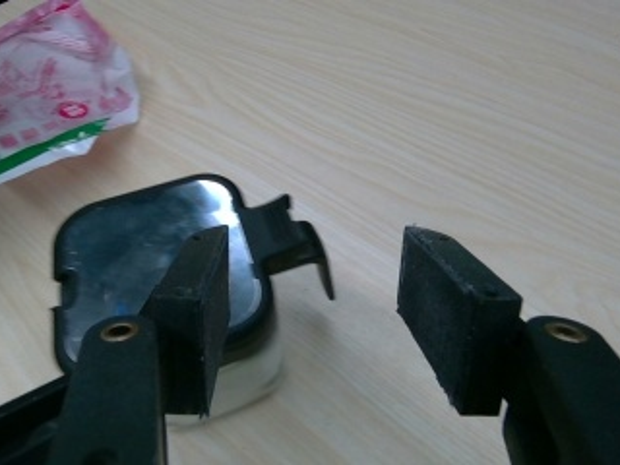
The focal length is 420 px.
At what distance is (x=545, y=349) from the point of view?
6.5 cm

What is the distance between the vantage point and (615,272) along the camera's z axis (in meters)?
0.24

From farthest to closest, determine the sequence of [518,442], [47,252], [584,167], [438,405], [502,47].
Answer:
[502,47] → [584,167] → [47,252] → [438,405] → [518,442]

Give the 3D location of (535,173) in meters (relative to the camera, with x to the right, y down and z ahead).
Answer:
(0.147, -0.039, 0.286)

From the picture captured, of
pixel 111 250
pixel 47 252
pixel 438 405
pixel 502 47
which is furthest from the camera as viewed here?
pixel 502 47

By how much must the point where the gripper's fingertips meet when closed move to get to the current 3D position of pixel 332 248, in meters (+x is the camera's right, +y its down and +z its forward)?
(0.012, 0.003, 0.139)

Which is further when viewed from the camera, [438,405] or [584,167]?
[584,167]

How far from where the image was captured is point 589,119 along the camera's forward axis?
0.32 m

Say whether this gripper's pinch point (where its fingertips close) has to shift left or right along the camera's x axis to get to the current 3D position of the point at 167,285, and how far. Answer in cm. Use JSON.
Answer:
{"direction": "left", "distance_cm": 2.6}

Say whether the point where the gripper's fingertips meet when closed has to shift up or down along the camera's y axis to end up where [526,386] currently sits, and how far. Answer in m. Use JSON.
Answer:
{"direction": "down", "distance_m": 0.018}

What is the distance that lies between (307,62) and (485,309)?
0.33 metres

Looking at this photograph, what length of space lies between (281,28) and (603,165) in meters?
0.28

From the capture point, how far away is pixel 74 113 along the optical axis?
0.27 metres

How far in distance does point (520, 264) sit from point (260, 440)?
170 millimetres

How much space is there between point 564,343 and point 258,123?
10.95 inches

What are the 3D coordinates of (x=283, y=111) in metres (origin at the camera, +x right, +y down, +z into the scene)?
(-0.020, -0.092, 0.321)

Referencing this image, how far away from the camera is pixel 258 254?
15.3 cm

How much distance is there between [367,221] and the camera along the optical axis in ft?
0.86

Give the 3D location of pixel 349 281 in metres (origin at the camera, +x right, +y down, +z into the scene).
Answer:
(0.022, 0.028, 0.240)

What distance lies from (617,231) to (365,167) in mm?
153

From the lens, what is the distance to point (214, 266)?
0.273 feet

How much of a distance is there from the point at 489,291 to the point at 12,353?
244 millimetres

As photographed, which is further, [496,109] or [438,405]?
[496,109]

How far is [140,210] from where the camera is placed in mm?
165

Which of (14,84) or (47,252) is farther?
(14,84)

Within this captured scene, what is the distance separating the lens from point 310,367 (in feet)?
0.70

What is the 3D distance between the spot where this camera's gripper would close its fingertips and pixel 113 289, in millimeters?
81
